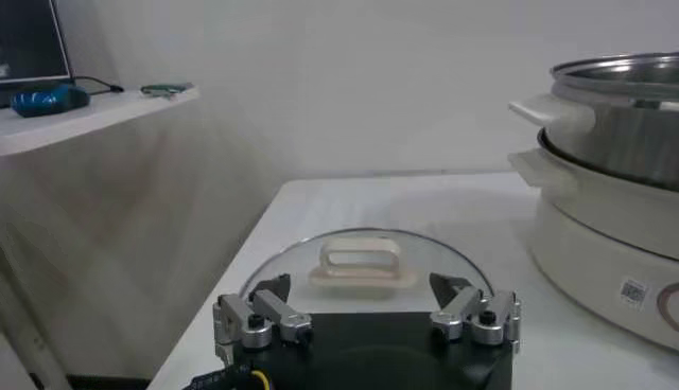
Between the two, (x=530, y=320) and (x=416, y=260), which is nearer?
(x=530, y=320)

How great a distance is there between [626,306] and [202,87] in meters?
0.742

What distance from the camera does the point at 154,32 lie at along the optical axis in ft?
2.228

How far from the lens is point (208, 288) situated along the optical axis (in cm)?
91.0

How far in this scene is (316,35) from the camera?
0.639 metres

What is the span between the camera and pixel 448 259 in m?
0.439

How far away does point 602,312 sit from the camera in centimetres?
31.5

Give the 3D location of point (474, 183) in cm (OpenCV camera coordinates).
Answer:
(24.4, -2.7, 64.2)

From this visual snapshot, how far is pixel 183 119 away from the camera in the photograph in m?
0.737

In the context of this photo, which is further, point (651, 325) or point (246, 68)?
point (246, 68)

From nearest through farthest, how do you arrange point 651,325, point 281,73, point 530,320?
point 651,325
point 530,320
point 281,73

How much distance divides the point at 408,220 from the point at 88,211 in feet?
2.650

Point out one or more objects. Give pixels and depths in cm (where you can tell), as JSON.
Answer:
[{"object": "glass cover", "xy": [361, 260]}, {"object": "blue mouse", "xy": [44, 100], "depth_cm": 40.9}, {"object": "shiny steamer", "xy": [621, 102], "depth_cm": 25.7}]

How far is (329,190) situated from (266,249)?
213 mm

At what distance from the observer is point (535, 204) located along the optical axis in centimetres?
55.3

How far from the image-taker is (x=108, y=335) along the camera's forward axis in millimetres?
1041

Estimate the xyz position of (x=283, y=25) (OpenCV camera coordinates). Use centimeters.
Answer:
(-10.9, -31.8, 64.1)

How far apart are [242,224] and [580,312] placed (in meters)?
0.672
